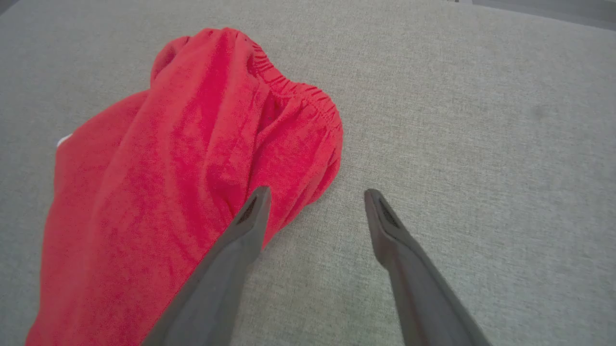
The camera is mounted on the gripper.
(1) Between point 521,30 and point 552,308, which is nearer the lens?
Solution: point 552,308
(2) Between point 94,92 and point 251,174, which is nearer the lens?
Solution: point 251,174
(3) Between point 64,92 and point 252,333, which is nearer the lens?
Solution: point 252,333
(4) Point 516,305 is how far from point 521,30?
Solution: 23.7cm
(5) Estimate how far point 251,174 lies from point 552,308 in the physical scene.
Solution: 18.8cm
